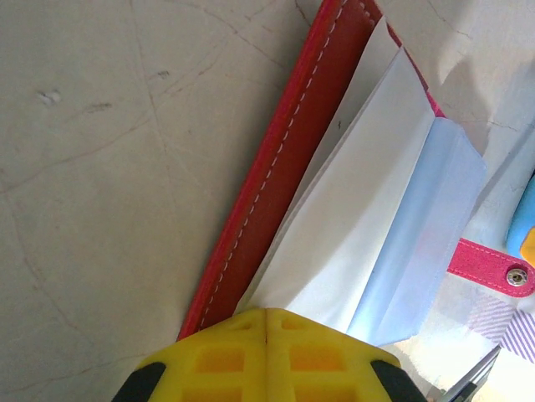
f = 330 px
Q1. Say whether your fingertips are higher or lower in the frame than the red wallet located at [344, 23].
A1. Lower

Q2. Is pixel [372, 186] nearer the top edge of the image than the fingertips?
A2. Yes

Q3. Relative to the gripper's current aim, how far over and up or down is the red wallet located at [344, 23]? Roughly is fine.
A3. 2 centimetres right, 8 centimetres up

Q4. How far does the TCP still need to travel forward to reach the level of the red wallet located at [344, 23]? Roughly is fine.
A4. Roughly 2 centimetres

